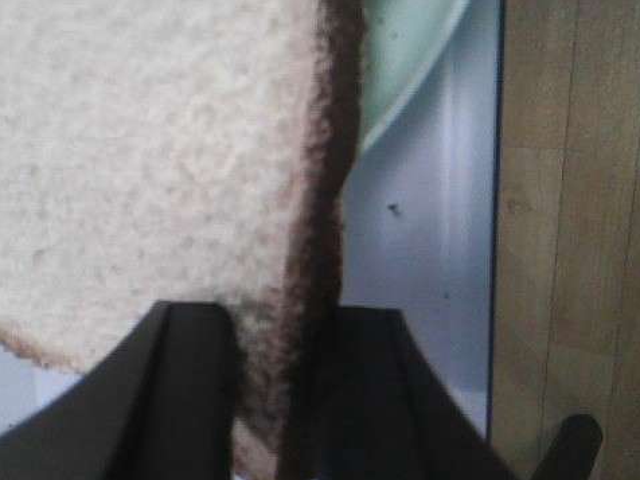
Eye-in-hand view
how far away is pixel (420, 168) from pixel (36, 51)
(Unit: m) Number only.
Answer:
0.077
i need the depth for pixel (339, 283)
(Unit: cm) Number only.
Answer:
10.8
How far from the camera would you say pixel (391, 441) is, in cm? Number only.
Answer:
8.2
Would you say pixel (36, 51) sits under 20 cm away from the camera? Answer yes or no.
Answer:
Yes.
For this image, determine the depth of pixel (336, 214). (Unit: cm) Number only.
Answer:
10.1
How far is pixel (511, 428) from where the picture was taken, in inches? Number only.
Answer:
38.6
